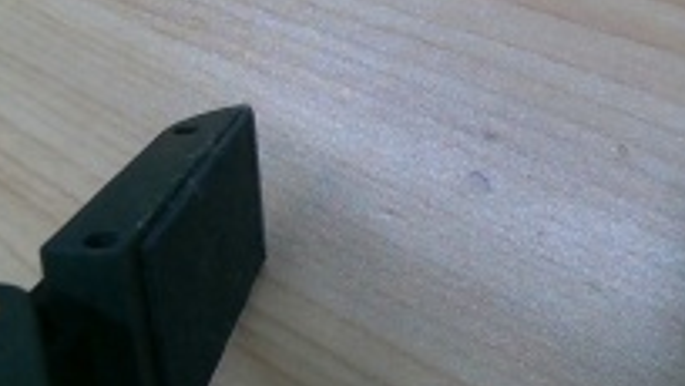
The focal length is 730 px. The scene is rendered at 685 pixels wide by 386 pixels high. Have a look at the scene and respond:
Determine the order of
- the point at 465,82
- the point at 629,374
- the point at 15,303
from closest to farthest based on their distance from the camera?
the point at 15,303
the point at 629,374
the point at 465,82

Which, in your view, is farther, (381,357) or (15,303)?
(381,357)

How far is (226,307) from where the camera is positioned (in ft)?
0.317

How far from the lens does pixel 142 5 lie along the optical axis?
0.171 metres

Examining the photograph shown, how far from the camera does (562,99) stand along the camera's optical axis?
147 mm

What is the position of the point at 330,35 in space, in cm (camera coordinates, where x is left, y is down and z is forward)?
(0.2, -3.5, 16.0)

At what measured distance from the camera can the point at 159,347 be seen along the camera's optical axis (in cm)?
7.8

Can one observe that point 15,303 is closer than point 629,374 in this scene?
Yes

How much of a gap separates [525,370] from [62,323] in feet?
0.276

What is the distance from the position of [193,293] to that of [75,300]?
0.046ft

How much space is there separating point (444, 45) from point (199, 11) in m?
0.056

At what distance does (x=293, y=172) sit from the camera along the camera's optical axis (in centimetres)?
15.2

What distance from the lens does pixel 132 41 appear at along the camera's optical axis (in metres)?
0.168

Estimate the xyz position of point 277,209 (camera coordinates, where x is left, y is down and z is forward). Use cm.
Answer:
(1.2, 0.3, 15.0)

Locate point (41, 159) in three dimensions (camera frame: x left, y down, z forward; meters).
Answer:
(0.061, -0.007, 0.162)

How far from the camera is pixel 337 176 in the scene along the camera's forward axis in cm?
14.9

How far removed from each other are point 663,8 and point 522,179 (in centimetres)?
5.1

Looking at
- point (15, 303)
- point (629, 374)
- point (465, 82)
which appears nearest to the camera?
point (15, 303)

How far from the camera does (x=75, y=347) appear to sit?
0.074m

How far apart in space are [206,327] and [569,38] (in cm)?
10.1

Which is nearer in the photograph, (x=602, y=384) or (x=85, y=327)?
(x=85, y=327)

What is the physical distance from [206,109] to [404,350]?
66 millimetres

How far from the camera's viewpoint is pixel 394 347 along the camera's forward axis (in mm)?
137
